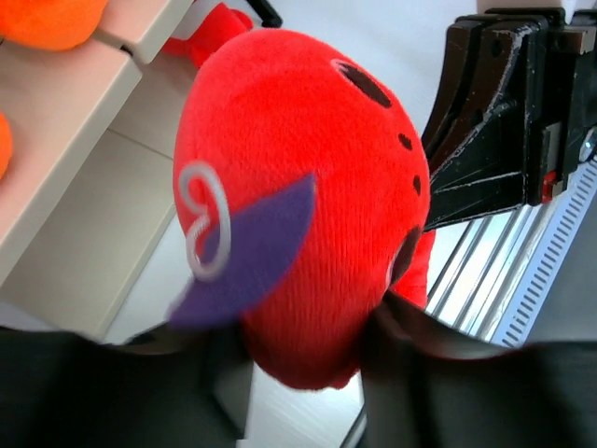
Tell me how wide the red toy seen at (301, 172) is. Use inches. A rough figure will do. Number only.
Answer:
3
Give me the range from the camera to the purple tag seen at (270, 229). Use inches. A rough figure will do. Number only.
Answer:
4
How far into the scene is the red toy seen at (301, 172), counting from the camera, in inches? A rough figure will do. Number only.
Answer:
4
